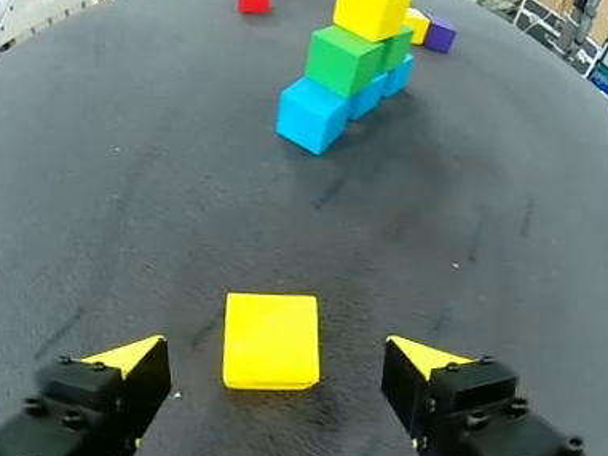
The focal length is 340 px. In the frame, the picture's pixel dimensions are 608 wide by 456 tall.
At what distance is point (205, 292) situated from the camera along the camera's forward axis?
13.7cm

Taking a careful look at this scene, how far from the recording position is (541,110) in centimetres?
28.7

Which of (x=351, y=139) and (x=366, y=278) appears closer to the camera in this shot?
(x=366, y=278)

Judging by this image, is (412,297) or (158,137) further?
(158,137)

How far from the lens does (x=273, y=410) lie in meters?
0.117

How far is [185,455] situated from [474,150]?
0.250 metres

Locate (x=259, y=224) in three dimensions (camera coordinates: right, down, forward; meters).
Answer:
(-0.021, -0.002, 0.160)

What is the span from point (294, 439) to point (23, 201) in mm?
186

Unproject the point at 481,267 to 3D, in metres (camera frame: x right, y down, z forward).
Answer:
(0.097, 0.022, 0.166)

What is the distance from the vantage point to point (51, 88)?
0.194m

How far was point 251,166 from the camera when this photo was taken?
0.582 ft

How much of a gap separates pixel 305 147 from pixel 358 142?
3.6cm

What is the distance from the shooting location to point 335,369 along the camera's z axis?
0.129 metres

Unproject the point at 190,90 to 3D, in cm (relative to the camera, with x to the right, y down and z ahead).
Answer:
(-7.6, -9.4, 20.7)

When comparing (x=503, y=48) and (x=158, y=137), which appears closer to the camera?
(x=158, y=137)

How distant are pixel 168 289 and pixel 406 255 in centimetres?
11.3

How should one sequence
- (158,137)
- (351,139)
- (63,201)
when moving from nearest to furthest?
(63,201) → (158,137) → (351,139)

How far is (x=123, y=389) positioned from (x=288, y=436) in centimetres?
6.8

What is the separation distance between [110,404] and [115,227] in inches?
3.99

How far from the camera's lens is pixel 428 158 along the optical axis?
20.4 cm

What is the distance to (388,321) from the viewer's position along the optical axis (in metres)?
0.143

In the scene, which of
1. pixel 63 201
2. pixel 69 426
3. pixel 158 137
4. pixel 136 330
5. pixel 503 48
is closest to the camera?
pixel 69 426

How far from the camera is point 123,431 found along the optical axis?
0.069m
